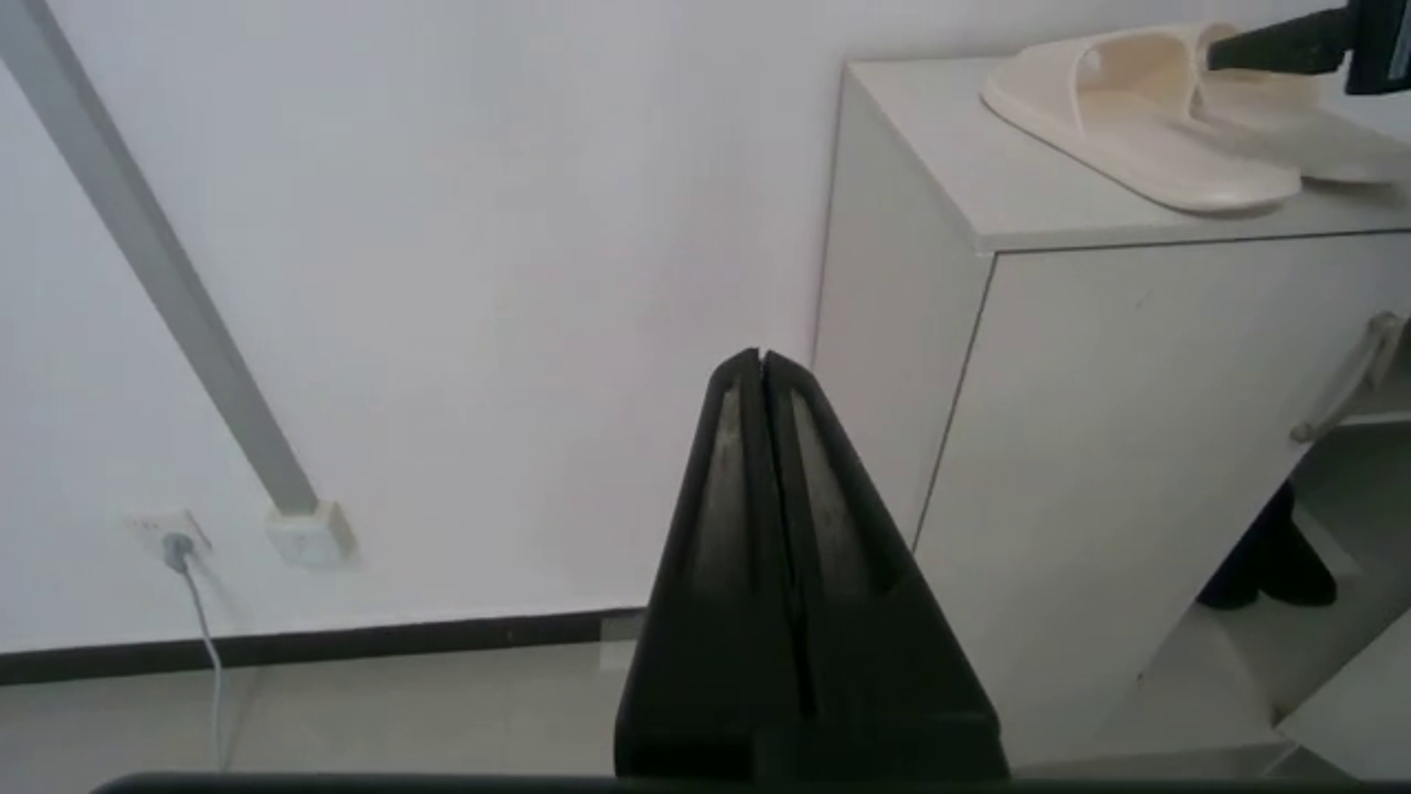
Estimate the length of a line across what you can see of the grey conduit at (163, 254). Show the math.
Real size ≈ 3.5 cm
Opposite edges: (133, 272), (181, 245)
Apparent size = √((181 − 133)² + (272 − 245)²) = 55 px
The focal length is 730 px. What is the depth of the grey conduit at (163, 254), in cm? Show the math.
Distance from the camera = focal length × real size / apparent size = 730 × 3.5 / 55 = 46.5 cm
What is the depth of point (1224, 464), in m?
0.379
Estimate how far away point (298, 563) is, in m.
0.673
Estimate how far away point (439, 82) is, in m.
0.446
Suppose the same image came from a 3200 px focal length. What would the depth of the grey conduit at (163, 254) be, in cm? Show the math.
Distance from the camera = focal length × real size / apparent size = 3200 × 3.5 / 55 = 203.6 cm
